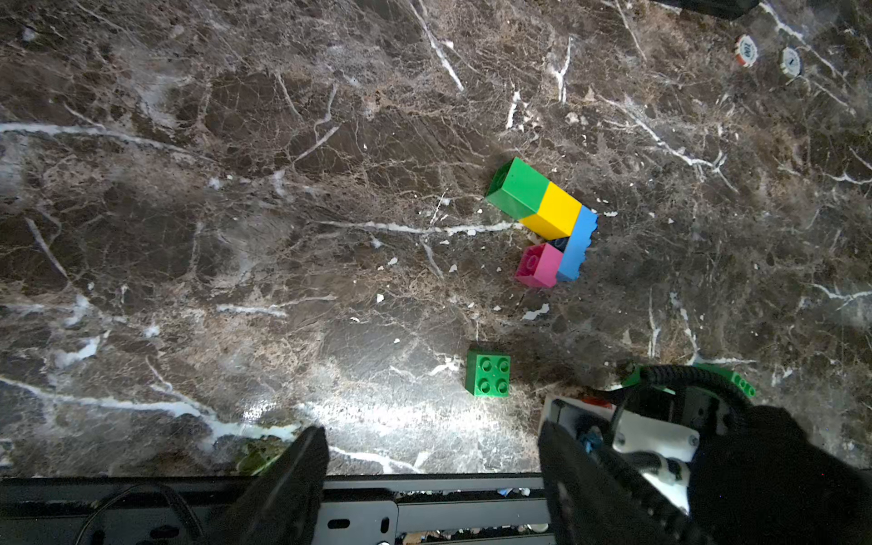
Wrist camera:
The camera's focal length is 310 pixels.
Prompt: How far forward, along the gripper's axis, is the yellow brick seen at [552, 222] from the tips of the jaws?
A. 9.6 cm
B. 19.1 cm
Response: B. 19.1 cm

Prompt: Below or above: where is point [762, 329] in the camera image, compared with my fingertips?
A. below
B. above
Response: B. above

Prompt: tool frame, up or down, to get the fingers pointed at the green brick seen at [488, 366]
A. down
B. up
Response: A. down

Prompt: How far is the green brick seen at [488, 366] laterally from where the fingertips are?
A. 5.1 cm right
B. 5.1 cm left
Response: A. 5.1 cm right

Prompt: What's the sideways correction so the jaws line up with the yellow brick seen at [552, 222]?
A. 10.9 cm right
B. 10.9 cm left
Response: A. 10.9 cm right

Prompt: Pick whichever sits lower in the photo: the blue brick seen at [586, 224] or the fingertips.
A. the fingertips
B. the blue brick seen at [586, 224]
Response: A. the fingertips

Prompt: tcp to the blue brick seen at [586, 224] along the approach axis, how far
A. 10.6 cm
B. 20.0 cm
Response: B. 20.0 cm

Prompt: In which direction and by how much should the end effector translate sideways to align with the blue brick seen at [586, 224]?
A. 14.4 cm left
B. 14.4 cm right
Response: B. 14.4 cm right

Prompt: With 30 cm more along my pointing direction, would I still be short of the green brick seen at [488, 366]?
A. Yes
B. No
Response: B. No

